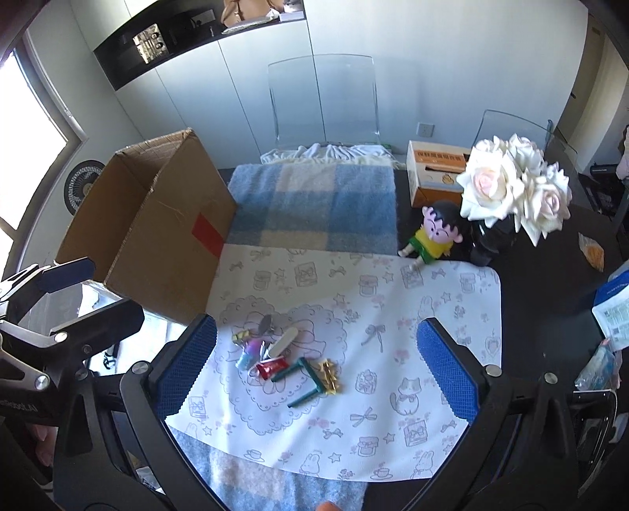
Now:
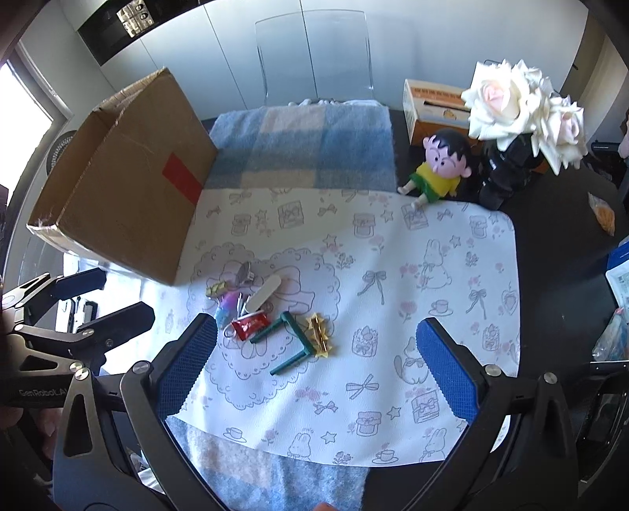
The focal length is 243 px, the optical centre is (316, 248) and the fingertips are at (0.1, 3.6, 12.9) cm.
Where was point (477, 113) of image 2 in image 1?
[468, 196]
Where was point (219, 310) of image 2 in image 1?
[244, 354]
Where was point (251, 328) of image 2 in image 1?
[272, 370]
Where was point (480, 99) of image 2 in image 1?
[472, 185]
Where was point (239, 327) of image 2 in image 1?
[262, 369]
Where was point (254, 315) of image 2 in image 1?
[276, 360]
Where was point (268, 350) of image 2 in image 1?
[286, 387]
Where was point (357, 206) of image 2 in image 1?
[363, 268]
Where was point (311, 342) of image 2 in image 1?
[322, 382]
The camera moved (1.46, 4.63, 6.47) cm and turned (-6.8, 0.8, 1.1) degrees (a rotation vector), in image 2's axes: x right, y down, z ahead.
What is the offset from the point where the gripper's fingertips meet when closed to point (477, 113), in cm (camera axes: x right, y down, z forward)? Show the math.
Match in image 1: (468, 196)
Lens distortion: too large to triangulate
Estimated depth ≈ 19.2 cm
Right of the camera ≈ 17.8 cm
Down from the camera ≈ -14.9 cm
Offset = (right, down, depth) - fingertips = (17.8, -14.9, 19.2) - (0.1, 3.6, 12.9) = (17.7, -18.5, 6.3) cm
Between the fingers? no
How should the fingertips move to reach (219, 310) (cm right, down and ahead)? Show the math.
Match in image 1: (244, 354)
Lens distortion: large, but it mostly cancels out here
Without the rotation = (244, 354) rotated by (6.8, -0.8, -1.1) degrees = (245, 323)
Parallax in x = 245 - 219 = 26 px
Pixels from centre = 245 - 316 = -71 px
Depth = (focal length × move right - pixels from centre × move ahead) / parallax = (243 × 1.46 - (-71) × 6.47) / 26 = (354.78 - (-459.37)) / 26 = 814.15 / 26 = 31.3 cm
Right of the camera ≈ -13.6 cm
Down from the camera ≈ 8.8 cm
Offset = (right, down, depth) - fingertips = (-13.6, 8.8, 31.3) - (0.1, 3.6, 12.9) = (-13.7, 5.2, 18.4) cm
Between the fingers? no
